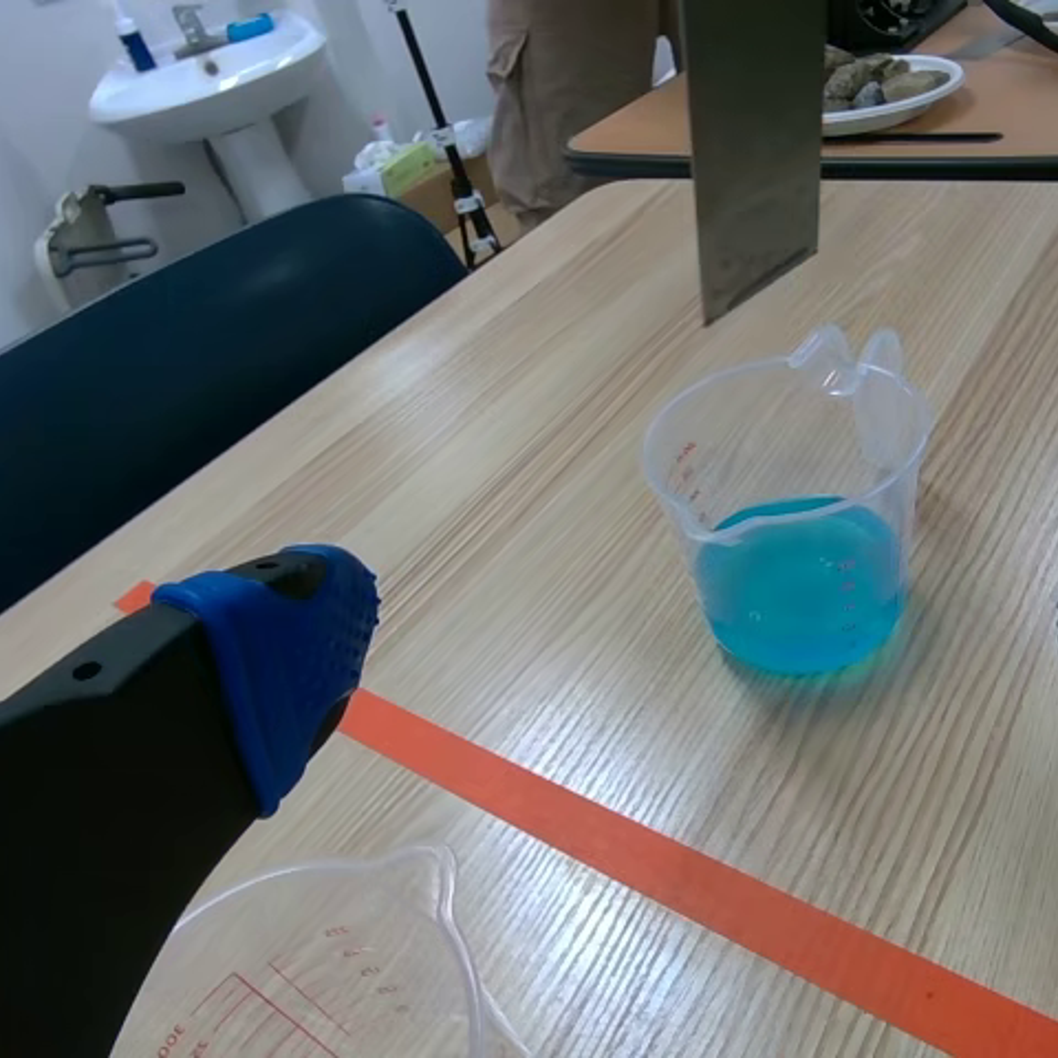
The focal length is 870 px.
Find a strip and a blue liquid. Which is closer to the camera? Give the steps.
Strip: at (860, 968), depth ≈ 23.6 cm
Blue liquid: at (803, 596), depth ≈ 28.1 cm
Comparison: 23.6 < 28.1
Answer: strip
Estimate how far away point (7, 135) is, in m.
2.028
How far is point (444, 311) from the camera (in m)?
0.630
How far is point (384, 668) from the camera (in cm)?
36.7
